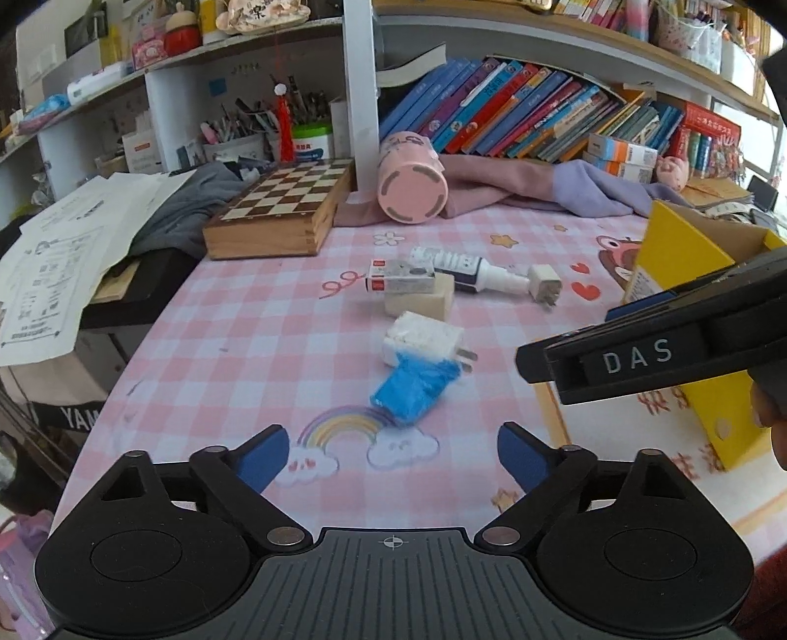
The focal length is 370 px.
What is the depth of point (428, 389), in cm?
23.8
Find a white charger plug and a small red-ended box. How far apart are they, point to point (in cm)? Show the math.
White charger plug: at (425, 339), depth ≈ 26.5 cm
Small red-ended box: at (401, 275), depth ≈ 29.7 cm
Gap in the image plane ≈ 5.5 cm
Depth gap = 29.7 - 26.5 = 3.2 cm
Distance = √(gap in the image plane² + depth gap²) = √(5.5² + 3.2²) = 6.4 cm
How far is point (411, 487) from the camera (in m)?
0.21
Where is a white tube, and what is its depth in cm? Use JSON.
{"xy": [468, 273], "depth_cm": 33.4}
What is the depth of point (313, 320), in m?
0.33
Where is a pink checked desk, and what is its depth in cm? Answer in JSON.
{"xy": [256, 344], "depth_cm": 30.6}
